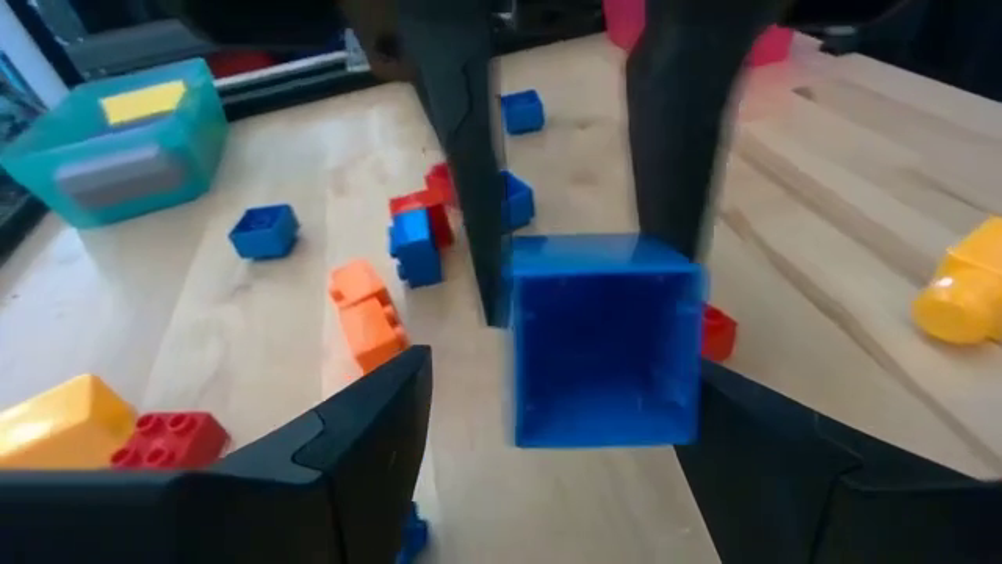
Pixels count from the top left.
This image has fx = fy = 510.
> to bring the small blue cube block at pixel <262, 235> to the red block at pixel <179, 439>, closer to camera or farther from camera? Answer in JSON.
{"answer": "closer"}
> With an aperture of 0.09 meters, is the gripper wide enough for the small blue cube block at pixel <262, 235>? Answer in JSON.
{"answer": true}
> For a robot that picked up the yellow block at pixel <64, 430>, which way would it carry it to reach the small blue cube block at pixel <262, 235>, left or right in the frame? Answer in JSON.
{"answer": "right"}
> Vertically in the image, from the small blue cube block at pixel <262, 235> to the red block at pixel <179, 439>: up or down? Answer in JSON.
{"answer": "down"}
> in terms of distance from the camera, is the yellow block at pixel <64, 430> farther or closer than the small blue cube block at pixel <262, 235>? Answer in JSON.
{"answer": "closer"}
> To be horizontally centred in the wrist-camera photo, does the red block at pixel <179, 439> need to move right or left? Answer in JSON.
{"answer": "right"}
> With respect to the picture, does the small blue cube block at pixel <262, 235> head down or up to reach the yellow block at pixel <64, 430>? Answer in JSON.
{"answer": "down"}
